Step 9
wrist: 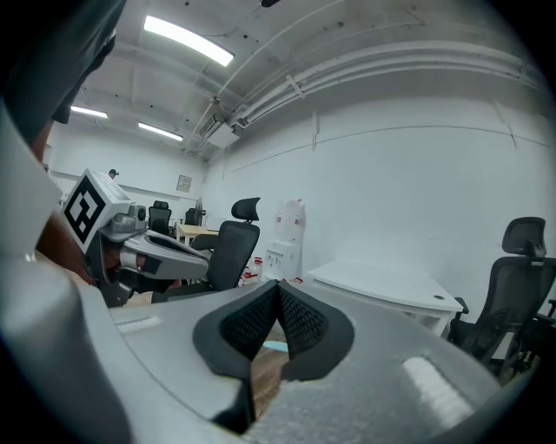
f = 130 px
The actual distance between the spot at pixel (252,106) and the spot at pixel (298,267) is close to 235 centimeters.
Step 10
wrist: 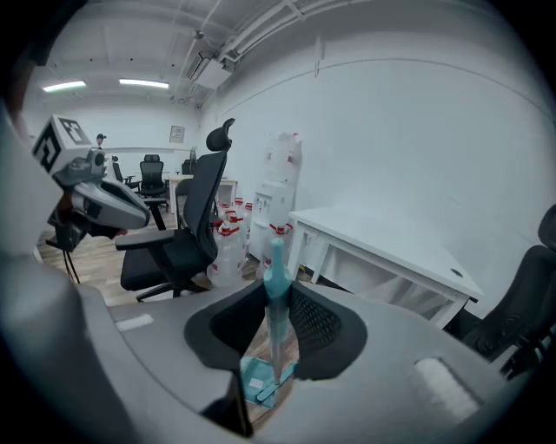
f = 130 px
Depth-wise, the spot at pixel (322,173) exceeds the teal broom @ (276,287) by 96 centimeters.
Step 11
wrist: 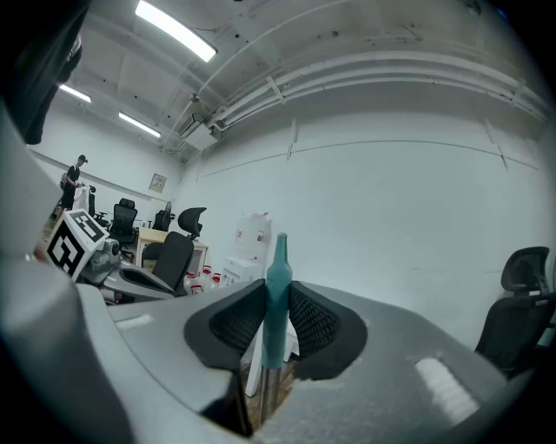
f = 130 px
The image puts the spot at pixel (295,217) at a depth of 121 centimeters.
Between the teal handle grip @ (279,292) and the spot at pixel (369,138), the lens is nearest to the teal handle grip @ (279,292).
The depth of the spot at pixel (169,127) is 254 centimeters.
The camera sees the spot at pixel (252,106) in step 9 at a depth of 160 centimeters.
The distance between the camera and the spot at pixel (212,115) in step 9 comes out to 204 centimeters.
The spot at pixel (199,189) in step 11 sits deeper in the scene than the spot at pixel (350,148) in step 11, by 157 centimeters.
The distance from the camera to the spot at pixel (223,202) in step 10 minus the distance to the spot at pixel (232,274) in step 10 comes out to 113 centimeters.
